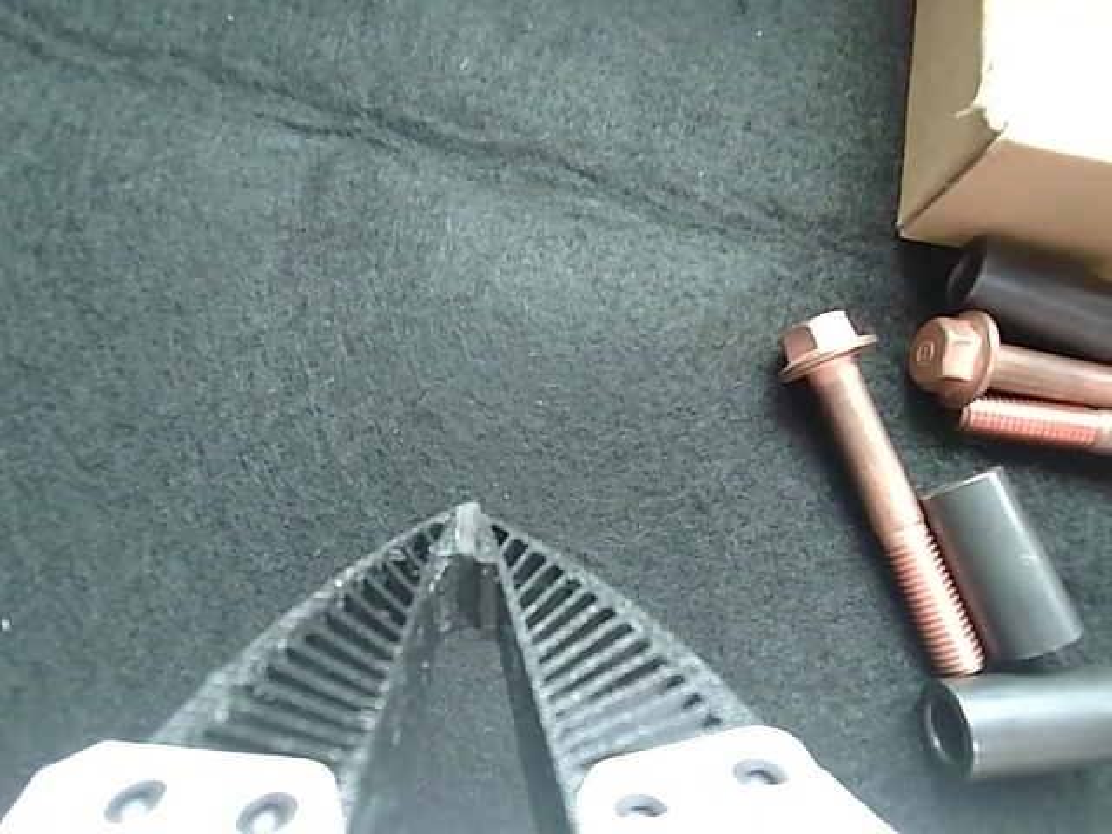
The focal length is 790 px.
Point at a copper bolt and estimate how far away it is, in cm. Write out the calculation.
Position in the image: (820, 346)
Endpoints: (815, 318), (931, 658)
Apparent size = sqrt((931 - 815)^2 + (658 - 318)^2) = 359 px
Real size: about 7.3 cm
Depth = focal length * real size / apparent size = 790 * 7.3 / 359 = 16.1 cm
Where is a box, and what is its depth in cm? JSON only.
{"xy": [1048, 82], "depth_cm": 18.4}
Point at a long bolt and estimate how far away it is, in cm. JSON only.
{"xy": [1045, 424], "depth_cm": 16.7}
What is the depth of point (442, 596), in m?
0.109
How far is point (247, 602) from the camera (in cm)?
14.8
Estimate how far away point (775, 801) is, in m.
0.072
